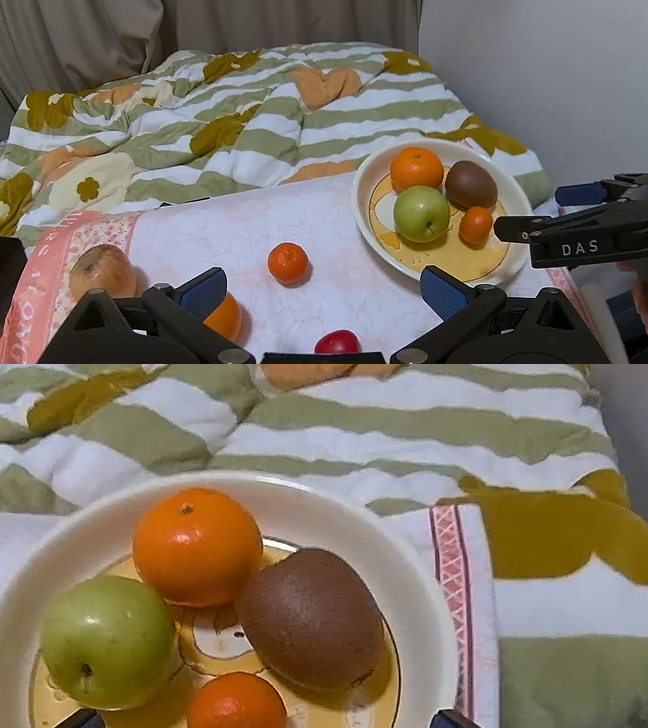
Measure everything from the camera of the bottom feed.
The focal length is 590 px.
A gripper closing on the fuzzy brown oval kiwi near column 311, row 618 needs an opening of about 5.2 cm.
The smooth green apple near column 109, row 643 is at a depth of 21.1 cm.
